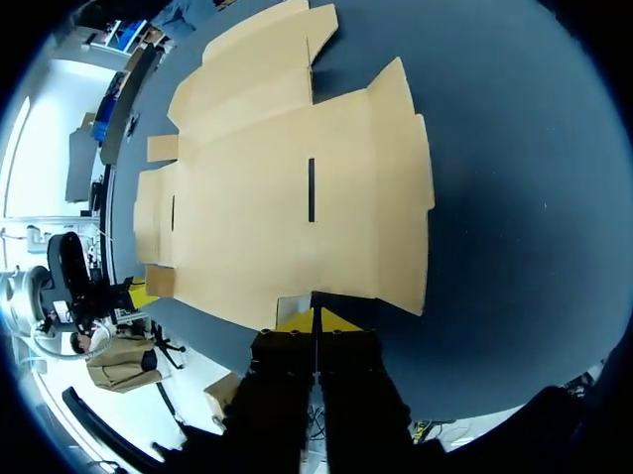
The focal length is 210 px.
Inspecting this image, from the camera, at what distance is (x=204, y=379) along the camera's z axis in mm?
1428

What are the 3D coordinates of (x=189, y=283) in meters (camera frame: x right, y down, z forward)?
(-0.145, 0.052, 0.202)

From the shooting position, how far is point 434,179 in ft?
0.352

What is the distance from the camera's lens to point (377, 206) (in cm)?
12.2

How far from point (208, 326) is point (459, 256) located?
24.0cm

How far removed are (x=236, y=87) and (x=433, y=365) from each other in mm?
308

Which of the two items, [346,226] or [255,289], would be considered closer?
[346,226]

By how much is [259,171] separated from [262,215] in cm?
3.7

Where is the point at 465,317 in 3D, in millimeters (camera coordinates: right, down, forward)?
(93, 50, 99)

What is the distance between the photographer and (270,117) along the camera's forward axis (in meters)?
0.155

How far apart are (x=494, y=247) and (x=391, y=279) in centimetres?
7.0

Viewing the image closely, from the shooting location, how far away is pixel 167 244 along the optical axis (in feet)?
0.740

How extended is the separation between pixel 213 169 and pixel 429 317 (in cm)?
22.2

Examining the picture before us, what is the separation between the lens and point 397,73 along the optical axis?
8.4cm

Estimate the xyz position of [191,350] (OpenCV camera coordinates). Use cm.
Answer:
(-114.8, 104.1, 146.3)

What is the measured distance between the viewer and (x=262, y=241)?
0.158 m

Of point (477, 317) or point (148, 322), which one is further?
point (148, 322)

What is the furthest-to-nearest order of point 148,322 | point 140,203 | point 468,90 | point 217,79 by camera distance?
1. point 148,322
2. point 140,203
3. point 217,79
4. point 468,90

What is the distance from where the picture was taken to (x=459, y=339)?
0.099 metres

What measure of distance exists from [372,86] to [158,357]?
337.8 centimetres

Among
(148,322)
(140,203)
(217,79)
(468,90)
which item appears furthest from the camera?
(148,322)

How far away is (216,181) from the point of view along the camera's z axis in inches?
7.12

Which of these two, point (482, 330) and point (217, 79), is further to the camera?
point (217, 79)
